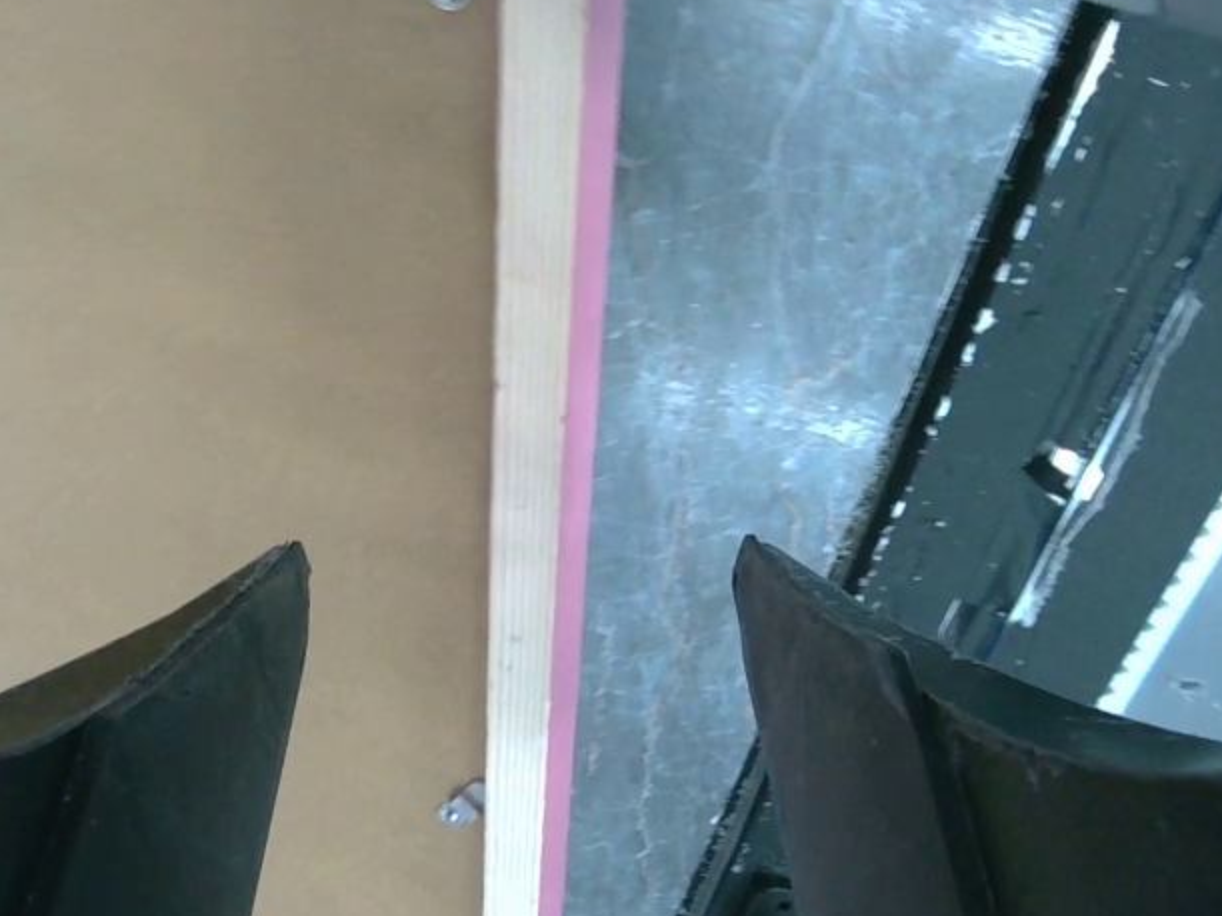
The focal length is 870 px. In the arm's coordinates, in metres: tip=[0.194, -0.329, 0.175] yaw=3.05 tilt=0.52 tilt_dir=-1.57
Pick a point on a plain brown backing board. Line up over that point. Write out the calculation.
Plain brown backing board: at (83, 199)
Where the gripper would land: (552, 339)
Offset right in the image ≈ -0.153 m
Offset up in the image ≈ 0.047 m
Image right, in the arm's axes = (cos(yaw), sin(yaw)) = (cos(3.05), sin(3.05)) = (-0.996, 0.091)
Image up, in the arm's axes = (-sin(yaw), cos(yaw)) = (-0.091, -0.996)
Move = offset right · image right + offset up · image up = -0.153 · (-0.996, 0.091) + 0.047 · (-0.091, -0.996) = (0.148, -0.061) m
New position = tip + move = (0.194, -0.329) + (0.148, -0.061) = (0.342, -0.390) m
Distance to move = √(0.148² + (-0.061)²) = 0.160 m
Already lined up (within 0.02 m)? 0.160 ≥ 0.02, so no
